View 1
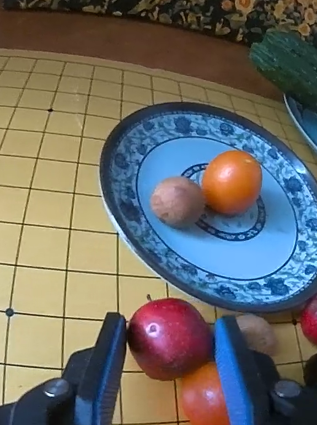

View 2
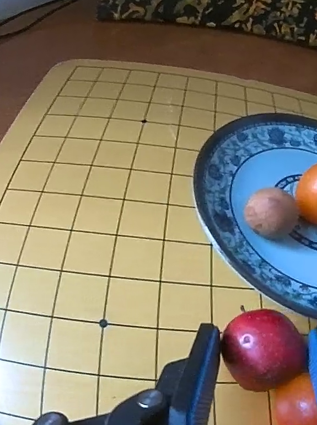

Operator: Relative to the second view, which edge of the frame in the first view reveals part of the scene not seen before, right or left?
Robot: right
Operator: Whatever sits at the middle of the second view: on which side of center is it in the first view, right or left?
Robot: left
